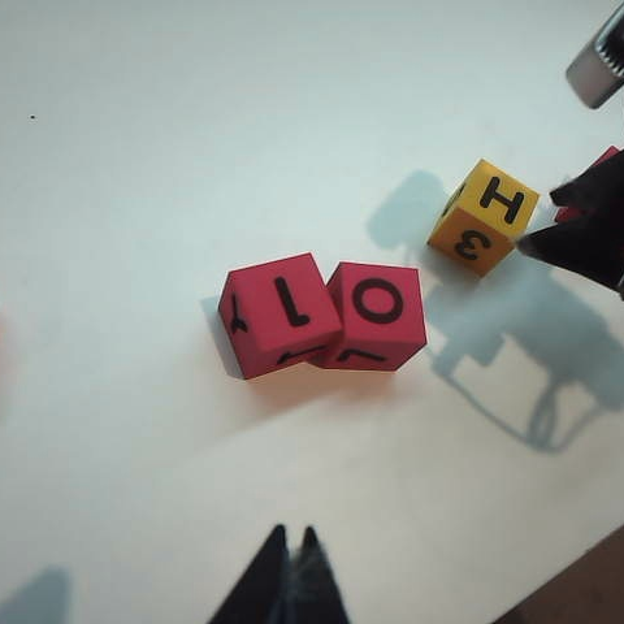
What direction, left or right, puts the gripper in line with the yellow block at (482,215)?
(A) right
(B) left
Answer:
(A) right
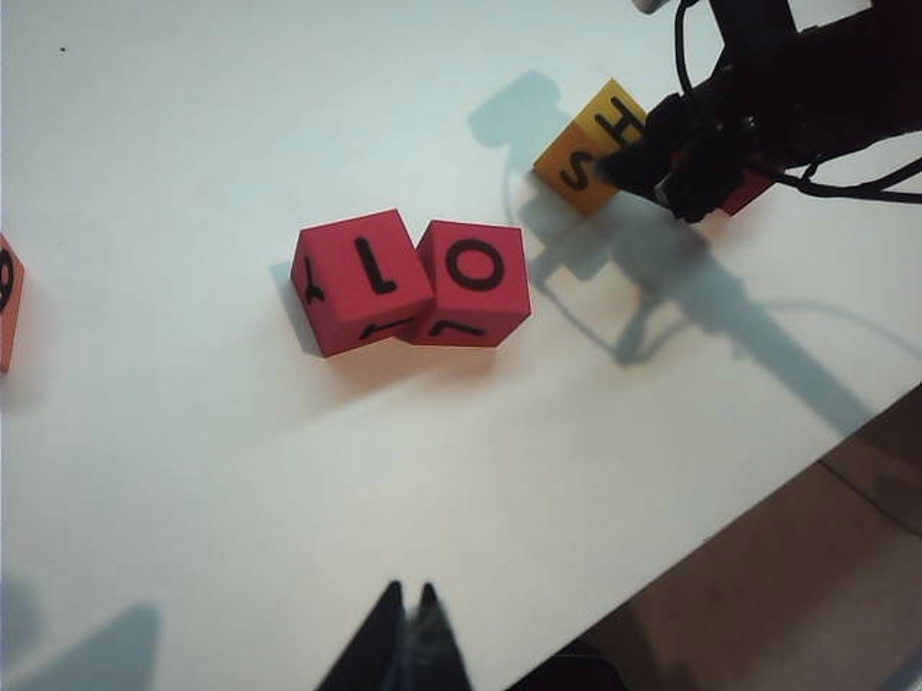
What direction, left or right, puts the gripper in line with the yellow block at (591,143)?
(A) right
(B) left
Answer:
(A) right
